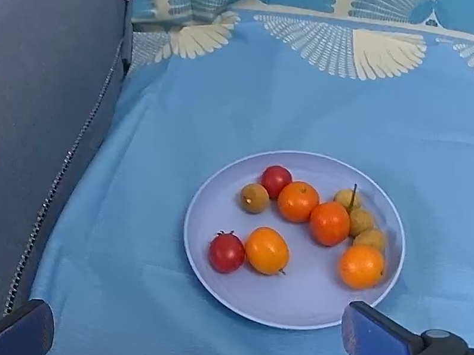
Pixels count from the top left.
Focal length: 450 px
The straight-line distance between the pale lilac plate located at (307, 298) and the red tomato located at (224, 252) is 0.079 m.
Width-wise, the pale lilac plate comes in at 0.193 m.
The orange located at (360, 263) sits 0.339 m from the camera.
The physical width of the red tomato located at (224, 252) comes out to 0.030 m.
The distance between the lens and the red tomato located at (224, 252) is 0.365 m.
